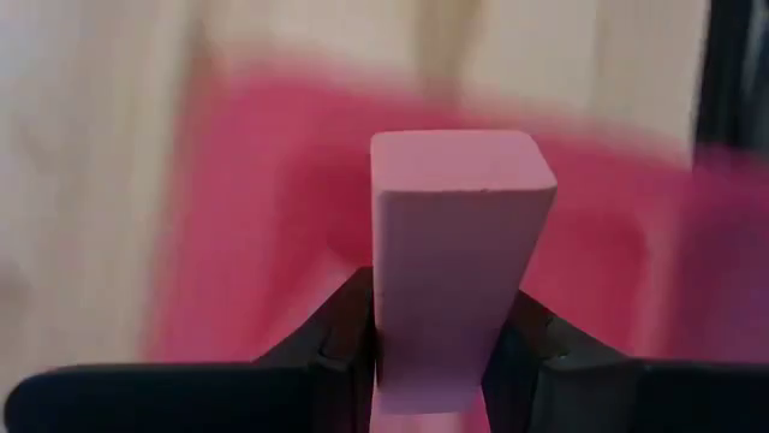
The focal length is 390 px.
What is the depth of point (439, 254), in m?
0.060
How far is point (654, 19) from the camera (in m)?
0.173
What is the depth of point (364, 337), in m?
0.069
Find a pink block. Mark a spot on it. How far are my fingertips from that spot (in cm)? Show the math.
Where the fingertips would meet: pixel (423, 288), depth: about 11.0 cm
Pink block: pixel (463, 181), depth: about 5.4 cm
Ahead = object depth - fingertip depth = 5.4 - 11.0 = -5.6 cm
Right of the fingertips: about 0.0 cm
Down from the fingertips: about -2.4 cm
Straight-line distance = sqrt(ahead^2 + right^2 + down^2) = sqrt((-5.6)^2 + 0.0^2 + (-2.4)^2) = 6.1 cm
